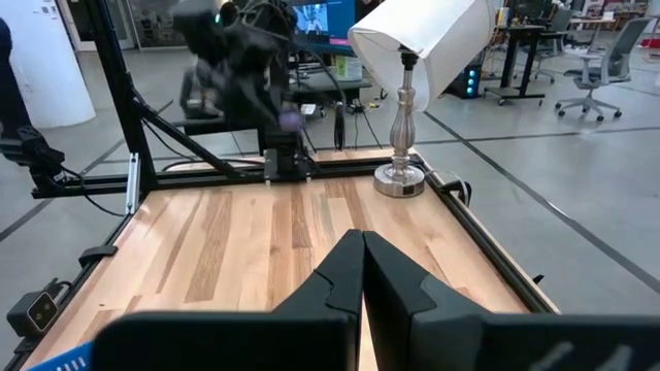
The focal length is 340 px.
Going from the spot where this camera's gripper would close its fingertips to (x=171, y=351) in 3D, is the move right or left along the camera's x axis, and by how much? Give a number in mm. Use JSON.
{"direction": "left", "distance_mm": 28}

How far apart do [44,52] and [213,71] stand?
4.229m

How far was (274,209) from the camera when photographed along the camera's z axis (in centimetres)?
78.0

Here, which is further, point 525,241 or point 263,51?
point 525,241

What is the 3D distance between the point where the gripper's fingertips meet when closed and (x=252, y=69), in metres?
0.400

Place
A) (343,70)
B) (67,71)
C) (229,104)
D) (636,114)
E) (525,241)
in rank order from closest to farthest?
(229,104), (343,70), (525,241), (67,71), (636,114)

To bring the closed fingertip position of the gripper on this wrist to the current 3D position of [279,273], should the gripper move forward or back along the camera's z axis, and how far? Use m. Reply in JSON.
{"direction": "forward", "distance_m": 0.485}

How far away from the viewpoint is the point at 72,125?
12.489ft

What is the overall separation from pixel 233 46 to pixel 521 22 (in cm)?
540.0

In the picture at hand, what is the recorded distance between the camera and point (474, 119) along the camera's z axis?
431.5 cm

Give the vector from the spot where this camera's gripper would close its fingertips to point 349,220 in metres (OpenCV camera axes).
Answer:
(0.033, 0.055, 0.629)

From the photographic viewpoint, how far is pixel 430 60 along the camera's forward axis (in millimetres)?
586

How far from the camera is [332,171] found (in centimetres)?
92.3

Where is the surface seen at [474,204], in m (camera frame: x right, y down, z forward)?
(1.111, 0.137, 2.533)

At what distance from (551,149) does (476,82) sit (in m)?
2.043

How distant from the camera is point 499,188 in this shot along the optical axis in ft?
9.012

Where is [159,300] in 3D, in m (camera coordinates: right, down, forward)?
(-0.279, 0.187, 0.541)

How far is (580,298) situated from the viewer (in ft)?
5.671

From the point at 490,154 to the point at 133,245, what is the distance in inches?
133.18

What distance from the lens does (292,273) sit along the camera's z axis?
0.593 meters

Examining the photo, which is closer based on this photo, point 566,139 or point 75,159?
point 75,159

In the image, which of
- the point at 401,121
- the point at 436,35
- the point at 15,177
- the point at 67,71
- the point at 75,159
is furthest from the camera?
the point at 67,71

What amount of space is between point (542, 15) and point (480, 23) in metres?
5.084

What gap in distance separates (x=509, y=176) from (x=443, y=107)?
6.876 feet

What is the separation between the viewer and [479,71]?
5030 mm

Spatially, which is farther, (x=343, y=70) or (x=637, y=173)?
(x=637, y=173)

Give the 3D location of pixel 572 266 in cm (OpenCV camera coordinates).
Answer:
(143.1, 46.9, 193.5)
